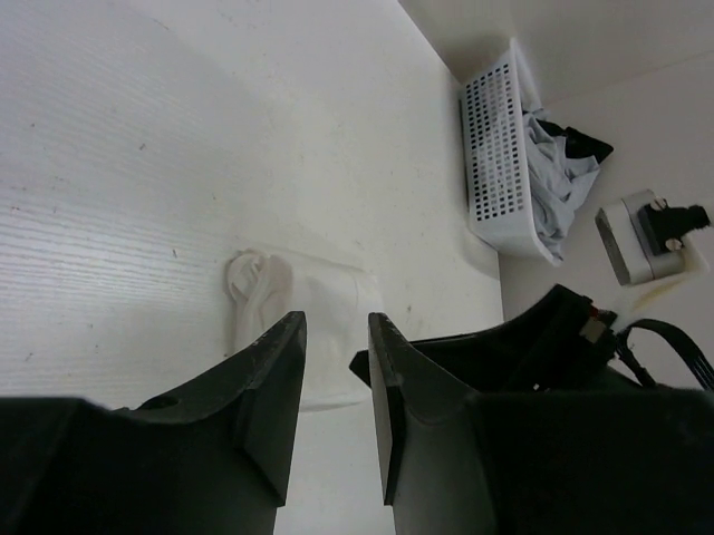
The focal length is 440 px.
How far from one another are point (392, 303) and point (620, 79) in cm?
68.9

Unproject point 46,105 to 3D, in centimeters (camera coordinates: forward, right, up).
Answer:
(21.3, -15.0, 8.3)

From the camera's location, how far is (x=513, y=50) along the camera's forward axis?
687 mm

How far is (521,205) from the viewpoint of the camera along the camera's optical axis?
640 millimetres

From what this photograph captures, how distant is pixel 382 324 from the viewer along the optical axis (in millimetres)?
129

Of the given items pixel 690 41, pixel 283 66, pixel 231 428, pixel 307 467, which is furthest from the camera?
pixel 690 41

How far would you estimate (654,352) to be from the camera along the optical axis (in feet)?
2.338

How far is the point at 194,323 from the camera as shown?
0.267 metres

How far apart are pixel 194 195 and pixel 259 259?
0.065 meters

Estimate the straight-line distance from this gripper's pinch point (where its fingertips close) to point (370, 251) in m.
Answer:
0.301

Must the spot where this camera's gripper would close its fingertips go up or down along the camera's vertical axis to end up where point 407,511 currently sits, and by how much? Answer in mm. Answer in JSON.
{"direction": "down", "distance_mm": 24}

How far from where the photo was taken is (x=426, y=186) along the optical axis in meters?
0.589

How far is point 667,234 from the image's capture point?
0.622 feet

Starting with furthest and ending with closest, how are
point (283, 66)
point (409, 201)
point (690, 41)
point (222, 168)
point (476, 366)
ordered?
point (690, 41) > point (409, 201) > point (283, 66) > point (222, 168) > point (476, 366)

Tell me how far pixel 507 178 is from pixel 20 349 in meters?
0.638

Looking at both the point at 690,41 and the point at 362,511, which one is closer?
the point at 362,511

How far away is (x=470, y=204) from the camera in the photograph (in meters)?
0.709

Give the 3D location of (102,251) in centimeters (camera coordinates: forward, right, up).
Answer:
(22.7, -12.9, 1.2)

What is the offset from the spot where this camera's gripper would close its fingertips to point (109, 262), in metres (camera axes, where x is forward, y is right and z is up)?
(0.080, -0.122, 0.023)

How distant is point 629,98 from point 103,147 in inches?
35.33

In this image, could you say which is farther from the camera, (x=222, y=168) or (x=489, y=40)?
(x=489, y=40)

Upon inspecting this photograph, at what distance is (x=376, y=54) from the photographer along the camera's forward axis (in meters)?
0.515

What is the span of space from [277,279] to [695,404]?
0.972 feet

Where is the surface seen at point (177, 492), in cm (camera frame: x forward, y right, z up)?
(5.6, -2.2, -2.8)

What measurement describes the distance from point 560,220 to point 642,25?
324 millimetres

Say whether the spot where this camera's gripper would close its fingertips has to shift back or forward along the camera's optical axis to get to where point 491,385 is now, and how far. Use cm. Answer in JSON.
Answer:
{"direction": "forward", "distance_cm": 5.9}

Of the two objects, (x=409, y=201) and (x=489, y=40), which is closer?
(x=409, y=201)
